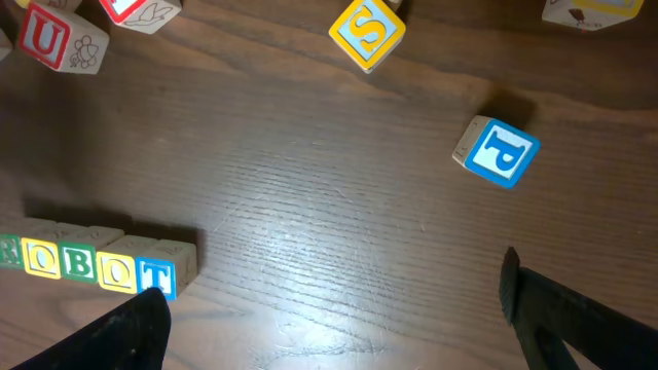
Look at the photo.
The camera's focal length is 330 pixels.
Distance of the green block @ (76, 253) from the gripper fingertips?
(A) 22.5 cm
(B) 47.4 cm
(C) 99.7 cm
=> (A)
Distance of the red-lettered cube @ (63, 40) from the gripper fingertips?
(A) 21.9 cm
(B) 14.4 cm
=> (A)
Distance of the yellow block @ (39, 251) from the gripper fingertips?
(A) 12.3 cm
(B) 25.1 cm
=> (B)
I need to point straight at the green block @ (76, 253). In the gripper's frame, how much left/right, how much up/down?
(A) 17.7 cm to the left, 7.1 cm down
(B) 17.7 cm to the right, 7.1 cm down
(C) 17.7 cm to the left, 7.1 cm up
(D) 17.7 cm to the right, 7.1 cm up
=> (A)
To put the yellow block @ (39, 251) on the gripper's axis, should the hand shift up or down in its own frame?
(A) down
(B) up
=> (A)
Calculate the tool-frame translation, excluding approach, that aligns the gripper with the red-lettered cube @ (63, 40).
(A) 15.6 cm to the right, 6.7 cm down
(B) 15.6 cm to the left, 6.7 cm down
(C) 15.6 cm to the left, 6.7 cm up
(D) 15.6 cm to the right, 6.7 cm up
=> (C)
